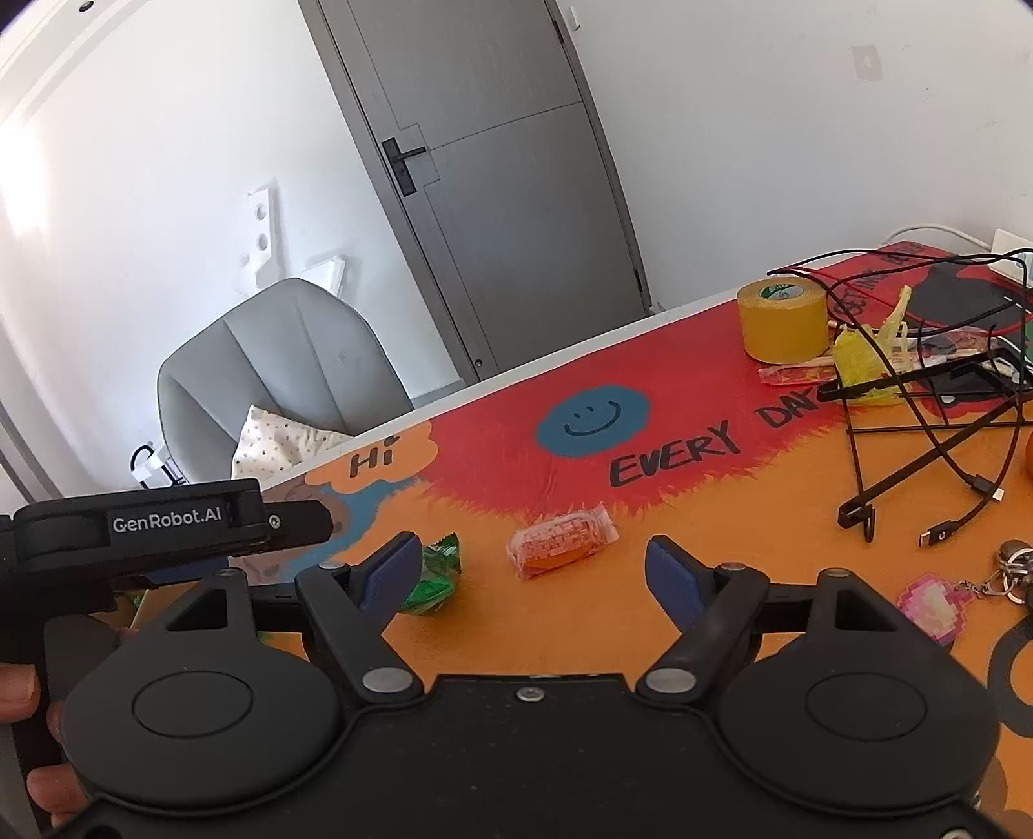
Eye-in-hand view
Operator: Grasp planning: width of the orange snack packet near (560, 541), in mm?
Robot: 29mm
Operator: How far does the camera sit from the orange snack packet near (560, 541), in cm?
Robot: I'd say 27.2cm.
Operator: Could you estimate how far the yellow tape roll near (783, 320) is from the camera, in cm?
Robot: It's 33.5cm away.
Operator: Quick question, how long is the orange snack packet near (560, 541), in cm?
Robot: Looks like 6.5cm.
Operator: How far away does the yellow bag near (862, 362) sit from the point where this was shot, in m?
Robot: Roughly 0.284m.
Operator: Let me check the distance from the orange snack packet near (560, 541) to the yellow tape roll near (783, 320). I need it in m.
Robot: Estimated: 0.242m.
